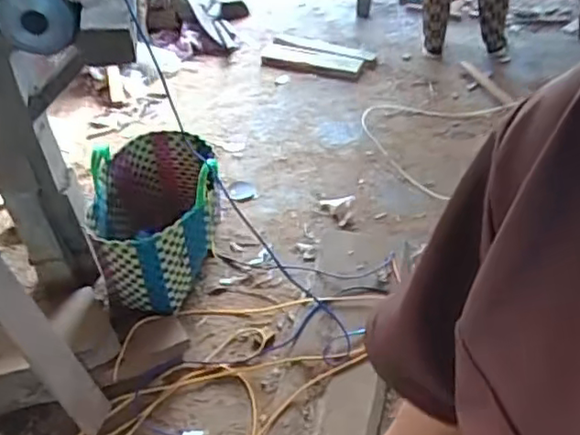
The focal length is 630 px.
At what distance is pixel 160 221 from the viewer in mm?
2083

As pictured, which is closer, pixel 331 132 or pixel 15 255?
pixel 15 255

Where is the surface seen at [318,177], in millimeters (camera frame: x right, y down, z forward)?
(104, -146, 2289)

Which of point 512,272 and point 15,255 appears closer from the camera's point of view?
point 512,272

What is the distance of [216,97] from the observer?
271.3 cm

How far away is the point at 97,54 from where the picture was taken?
51.11 inches

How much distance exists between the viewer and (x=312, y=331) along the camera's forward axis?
1.71m

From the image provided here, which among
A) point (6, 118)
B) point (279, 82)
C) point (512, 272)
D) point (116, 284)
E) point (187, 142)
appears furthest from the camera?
point (279, 82)

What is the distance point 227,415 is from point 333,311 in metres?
0.40

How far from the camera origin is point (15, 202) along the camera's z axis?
1.67 m

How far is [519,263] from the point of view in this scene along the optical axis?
0.730ft

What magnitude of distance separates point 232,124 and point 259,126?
12.2 cm

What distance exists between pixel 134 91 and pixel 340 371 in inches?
65.91

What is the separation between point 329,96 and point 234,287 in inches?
46.87

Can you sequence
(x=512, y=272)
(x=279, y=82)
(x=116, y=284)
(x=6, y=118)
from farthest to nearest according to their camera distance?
1. (x=279, y=82)
2. (x=116, y=284)
3. (x=6, y=118)
4. (x=512, y=272)

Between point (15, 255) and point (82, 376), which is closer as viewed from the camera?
point (82, 376)

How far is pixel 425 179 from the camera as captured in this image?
2.36 m

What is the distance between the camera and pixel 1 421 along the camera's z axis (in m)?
1.52

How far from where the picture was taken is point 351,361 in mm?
1617

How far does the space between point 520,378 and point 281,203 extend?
196.1cm

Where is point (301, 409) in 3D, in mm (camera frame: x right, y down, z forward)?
(30, 475, 1536)

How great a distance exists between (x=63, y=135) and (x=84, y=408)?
1338mm

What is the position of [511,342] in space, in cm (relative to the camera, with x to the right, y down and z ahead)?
(8.0, 4.5, 22.2)
